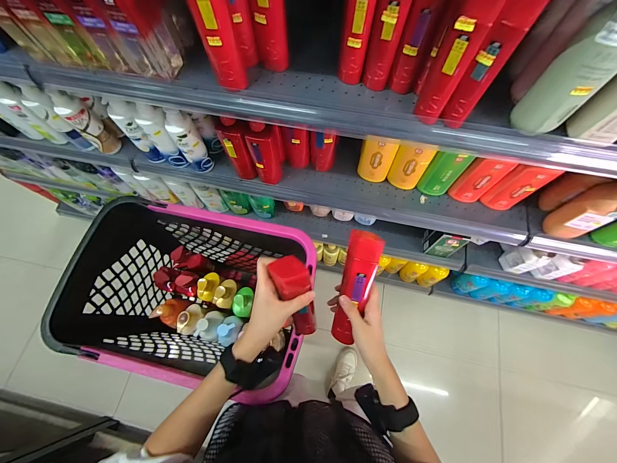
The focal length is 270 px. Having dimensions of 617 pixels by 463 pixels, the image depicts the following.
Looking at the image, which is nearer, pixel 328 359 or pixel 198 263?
pixel 198 263

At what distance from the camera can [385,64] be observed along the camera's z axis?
458 mm

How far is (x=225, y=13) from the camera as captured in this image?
40.3cm

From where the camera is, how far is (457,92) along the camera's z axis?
41.6cm

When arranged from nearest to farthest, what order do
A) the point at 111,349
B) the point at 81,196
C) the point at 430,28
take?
the point at 430,28
the point at 111,349
the point at 81,196

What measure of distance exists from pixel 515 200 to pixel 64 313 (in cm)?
113.9

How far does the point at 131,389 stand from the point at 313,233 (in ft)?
3.980

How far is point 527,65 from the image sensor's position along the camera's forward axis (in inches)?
17.47

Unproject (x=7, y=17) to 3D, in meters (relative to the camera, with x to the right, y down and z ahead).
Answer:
(-0.527, -0.373, 0.472)

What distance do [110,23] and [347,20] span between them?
38.0 cm

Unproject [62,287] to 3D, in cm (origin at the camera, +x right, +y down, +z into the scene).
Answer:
(-56.3, 12.9, 61.8)

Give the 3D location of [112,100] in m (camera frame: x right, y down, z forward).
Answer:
(-0.485, -0.324, 0.670)

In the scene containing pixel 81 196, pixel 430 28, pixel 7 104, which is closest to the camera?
pixel 430 28

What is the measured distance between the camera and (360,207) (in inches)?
33.92

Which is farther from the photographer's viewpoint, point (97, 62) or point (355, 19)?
point (97, 62)

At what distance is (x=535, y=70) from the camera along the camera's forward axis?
42.5cm

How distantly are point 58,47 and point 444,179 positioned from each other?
888 millimetres

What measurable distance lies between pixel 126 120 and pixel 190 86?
0.295 meters

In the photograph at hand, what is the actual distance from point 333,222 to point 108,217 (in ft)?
2.503

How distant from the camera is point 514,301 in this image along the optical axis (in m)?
1.197

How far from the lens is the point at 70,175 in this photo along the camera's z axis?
44.07 inches

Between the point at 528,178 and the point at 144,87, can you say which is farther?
the point at 528,178

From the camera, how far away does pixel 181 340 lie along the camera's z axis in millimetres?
815
